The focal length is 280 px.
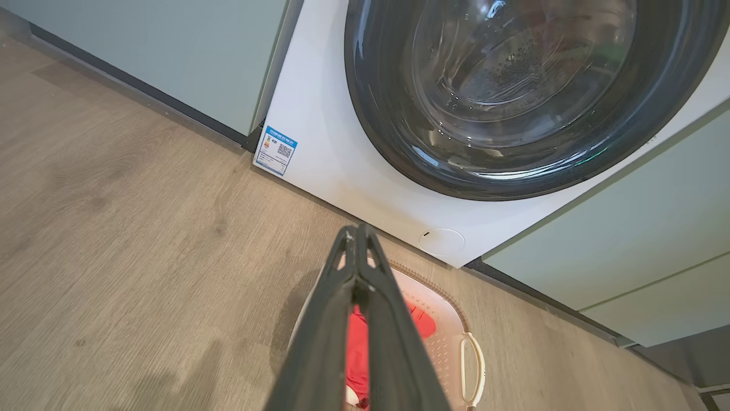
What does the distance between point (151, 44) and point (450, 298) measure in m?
0.718

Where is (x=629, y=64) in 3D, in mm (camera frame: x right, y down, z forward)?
(362, -181, 360)

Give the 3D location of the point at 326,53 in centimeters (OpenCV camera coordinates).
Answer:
(-5.8, -22.7, 43.8)

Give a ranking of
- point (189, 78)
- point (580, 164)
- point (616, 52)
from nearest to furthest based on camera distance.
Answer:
1. point (616, 52)
2. point (580, 164)
3. point (189, 78)

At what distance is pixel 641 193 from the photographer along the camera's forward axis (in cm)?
52.5

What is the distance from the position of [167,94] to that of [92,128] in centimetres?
16.3

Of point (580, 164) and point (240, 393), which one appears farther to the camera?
point (580, 164)

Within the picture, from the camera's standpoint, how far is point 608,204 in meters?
0.554

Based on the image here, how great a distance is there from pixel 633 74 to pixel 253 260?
673mm

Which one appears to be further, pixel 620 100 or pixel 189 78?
pixel 189 78

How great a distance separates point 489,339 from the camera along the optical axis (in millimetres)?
716

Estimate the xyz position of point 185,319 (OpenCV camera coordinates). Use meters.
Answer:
(-0.276, 0.191, 0.424)

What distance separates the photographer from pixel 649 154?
468mm

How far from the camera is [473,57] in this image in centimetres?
42.7

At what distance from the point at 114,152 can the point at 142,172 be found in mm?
68

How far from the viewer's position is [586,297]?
2.604 feet

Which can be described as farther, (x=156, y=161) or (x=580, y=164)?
(x=156, y=161)

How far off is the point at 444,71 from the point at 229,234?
49.0 cm

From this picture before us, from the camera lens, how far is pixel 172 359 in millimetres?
387

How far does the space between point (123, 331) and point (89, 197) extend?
248 mm

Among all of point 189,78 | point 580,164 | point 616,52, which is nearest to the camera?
point 616,52

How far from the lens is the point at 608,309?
824 mm

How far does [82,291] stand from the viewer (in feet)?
1.253
